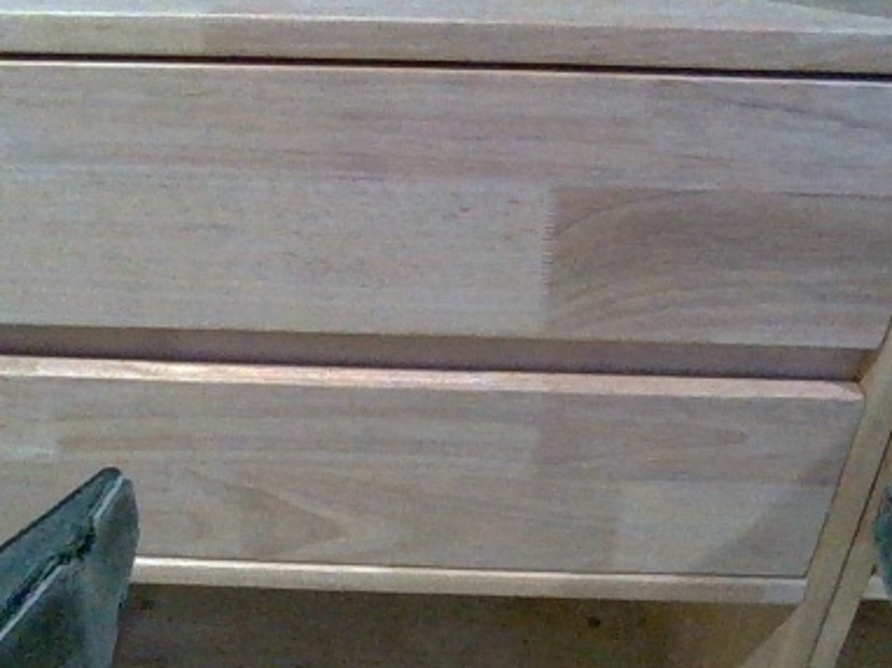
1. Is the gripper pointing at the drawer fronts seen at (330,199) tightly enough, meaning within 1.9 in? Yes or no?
No.
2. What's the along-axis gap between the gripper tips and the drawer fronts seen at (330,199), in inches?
12.0 in.
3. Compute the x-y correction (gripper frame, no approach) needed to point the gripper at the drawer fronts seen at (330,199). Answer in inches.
Left 1.9 in and down 3.7 in.
